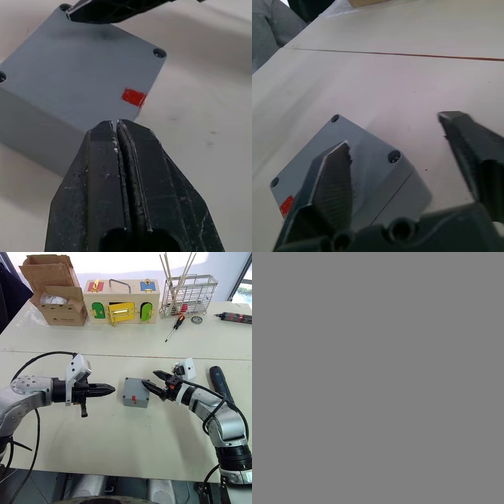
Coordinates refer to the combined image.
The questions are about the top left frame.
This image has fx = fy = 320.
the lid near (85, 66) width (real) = 7 cm.
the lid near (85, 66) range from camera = 17 cm.
